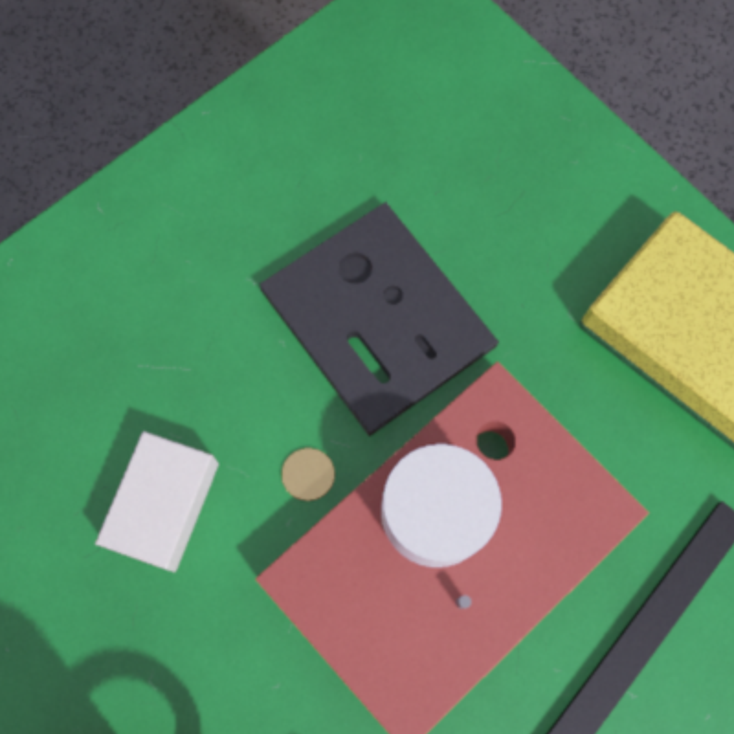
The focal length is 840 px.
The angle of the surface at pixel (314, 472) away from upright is 90 degrees.
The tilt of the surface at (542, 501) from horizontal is 0 degrees.
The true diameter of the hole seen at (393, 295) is 1 centimetre.
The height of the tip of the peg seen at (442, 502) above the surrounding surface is 3 centimetres.
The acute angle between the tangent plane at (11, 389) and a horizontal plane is 0 degrees.
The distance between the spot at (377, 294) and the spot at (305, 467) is 9 centimetres.
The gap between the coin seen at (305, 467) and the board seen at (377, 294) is 2 centimetres.
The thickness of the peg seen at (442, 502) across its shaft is 5 centimetres.
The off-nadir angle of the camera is 18 degrees.
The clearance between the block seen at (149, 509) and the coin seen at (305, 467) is 3 centimetres.
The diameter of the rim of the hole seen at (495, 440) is 2 centimetres.
